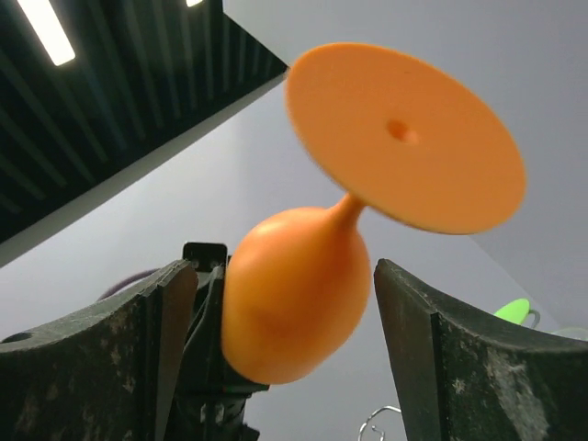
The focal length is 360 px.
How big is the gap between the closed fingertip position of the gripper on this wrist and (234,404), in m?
0.176

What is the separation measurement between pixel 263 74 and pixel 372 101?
300.0cm

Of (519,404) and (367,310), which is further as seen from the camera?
(367,310)

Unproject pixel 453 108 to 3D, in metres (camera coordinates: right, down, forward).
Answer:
(0.048, -0.035, 0.110)

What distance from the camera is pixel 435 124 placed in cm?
10.4

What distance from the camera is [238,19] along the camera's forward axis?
3.114ft

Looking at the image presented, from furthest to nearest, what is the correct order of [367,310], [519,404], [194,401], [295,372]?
[367,310] > [194,401] > [295,372] > [519,404]

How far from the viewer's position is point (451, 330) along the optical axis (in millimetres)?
77

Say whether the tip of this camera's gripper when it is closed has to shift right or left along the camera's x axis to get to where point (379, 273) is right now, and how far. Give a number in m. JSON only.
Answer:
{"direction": "right", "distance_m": 0.038}

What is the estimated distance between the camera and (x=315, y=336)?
16.3 centimetres

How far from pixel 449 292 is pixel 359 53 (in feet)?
2.590

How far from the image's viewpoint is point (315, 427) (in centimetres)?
66.7

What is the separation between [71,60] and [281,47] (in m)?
1.343

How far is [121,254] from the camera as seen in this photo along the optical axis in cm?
72.0

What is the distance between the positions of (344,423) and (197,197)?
545 mm

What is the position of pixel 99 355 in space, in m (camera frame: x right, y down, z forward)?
(-0.043, 0.029, 0.078)

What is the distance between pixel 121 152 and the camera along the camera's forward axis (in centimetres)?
240.3

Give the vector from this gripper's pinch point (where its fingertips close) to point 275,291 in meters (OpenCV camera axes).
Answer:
(-0.004, 0.010, 0.008)

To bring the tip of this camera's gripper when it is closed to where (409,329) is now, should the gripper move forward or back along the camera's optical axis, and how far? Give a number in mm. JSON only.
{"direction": "back", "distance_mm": 47}

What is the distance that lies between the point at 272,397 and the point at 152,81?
81.13 inches

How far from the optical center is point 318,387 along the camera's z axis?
2.272 feet

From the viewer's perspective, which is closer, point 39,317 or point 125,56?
point 39,317

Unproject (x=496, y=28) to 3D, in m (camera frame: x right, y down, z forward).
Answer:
(0.285, -0.279, 0.508)

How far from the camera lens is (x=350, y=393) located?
27.48 inches

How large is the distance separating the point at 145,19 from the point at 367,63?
215.3 cm

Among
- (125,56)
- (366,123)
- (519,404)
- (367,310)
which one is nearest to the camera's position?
(519,404)

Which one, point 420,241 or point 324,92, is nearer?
point 324,92
